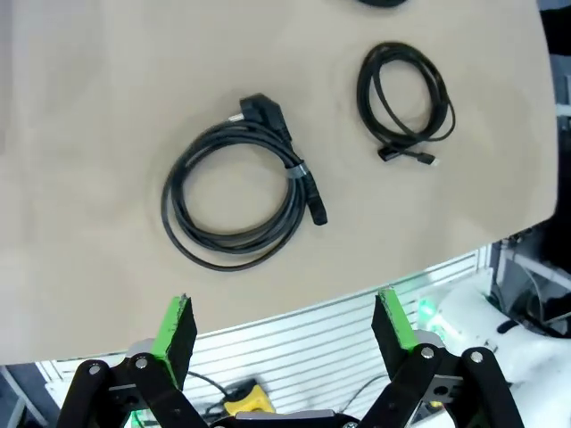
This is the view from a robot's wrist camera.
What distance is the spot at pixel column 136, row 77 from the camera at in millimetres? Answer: About 295 mm.
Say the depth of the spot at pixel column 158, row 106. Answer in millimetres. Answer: About 309 mm.
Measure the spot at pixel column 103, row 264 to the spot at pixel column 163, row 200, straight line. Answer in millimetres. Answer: About 115 mm.
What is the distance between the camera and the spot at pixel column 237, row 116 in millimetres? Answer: About 326 mm.
